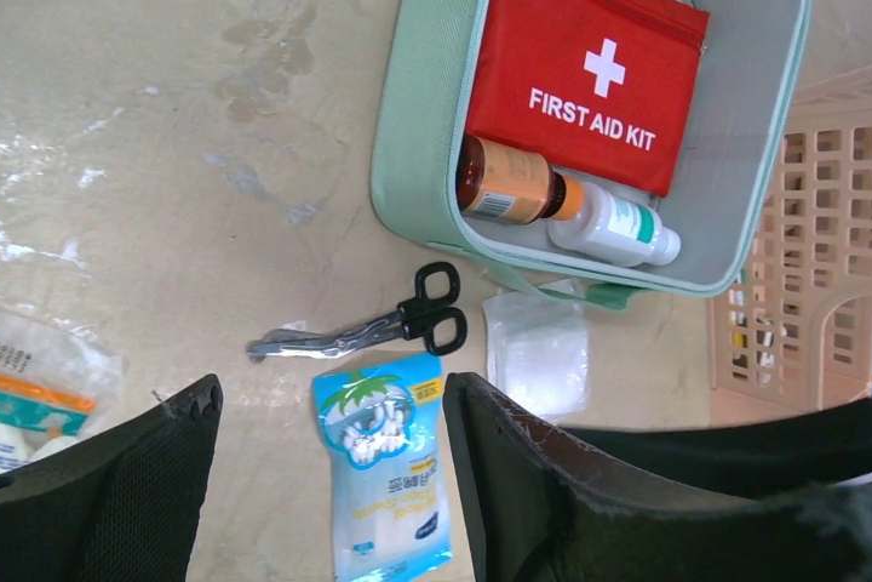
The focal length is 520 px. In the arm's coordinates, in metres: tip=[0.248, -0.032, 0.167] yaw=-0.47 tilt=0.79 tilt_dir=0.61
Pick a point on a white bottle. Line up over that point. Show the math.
White bottle: at (613, 227)
Where the gripper would land: (233, 300)
Offset right in the image: about 0.231 m
Offset up in the image: about 0.041 m
Image right, in the arm's axes = (cos(yaw), sin(yaw)) = (cos(-0.47), sin(-0.47)) = (0.892, -0.453)
Image up, in the arm's axes = (-sin(yaw), cos(yaw)) = (0.453, 0.892)
Move = offset right * image right + offset up * image up = 0.231 * (0.892, -0.453) + 0.041 * (0.453, 0.892) = (0.225, -0.068) m
New position = tip + move = (0.248, -0.032) + (0.225, -0.068) = (0.473, -0.100) m
Distance to move = sqrt(0.225^2 + (-0.068)^2) = 0.235 m
Lined up to begin with (within 0.02 m)? 0.235 >= 0.02, so no
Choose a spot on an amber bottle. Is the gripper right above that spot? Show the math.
Amber bottle: at (511, 182)
Where the gripper would land: (233, 300)
Offset right in the image: about 0.145 m
Offset up in the image: about 0.066 m
Image right, in the arm's axes = (cos(yaw), sin(yaw)) = (cos(-0.47), sin(-0.47)) = (0.892, -0.453)
Image up, in the arm's axes = (-sin(yaw), cos(yaw)) = (0.453, 0.892)
Move = offset right * image right + offset up * image up = 0.145 * (0.892, -0.453) + 0.066 * (0.453, 0.892) = (0.159, -0.007) m
New position = tip + move = (0.248, -0.032) + (0.159, -0.007) = (0.407, -0.039) m
Distance to move = sqrt(0.159^2 + (-0.007)^2) = 0.159 m
Lined up (within 0.02 m)? 0.159 >= 0.02, so no
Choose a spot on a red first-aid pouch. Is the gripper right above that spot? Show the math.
Red first-aid pouch: at (589, 84)
Where the gripper would land: (233, 300)
Offset right in the image: about 0.227 m
Offset up in the image: about 0.132 m
Image right, in the arm's axes = (cos(yaw), sin(yaw)) = (cos(-0.47), sin(-0.47)) = (0.892, -0.453)
Image up, in the arm's axes = (-sin(yaw), cos(yaw)) = (0.453, 0.892)
Move = offset right * image right + offset up * image up = 0.227 * (0.892, -0.453) + 0.132 * (0.453, 0.892) = (0.262, 0.015) m
New position = tip + move = (0.248, -0.032) + (0.262, 0.015) = (0.510, -0.017) m
Distance to move = sqrt(0.262^2 + 0.015^2) = 0.262 m
Lined up (within 0.02 m)? 0.262 >= 0.02, so no
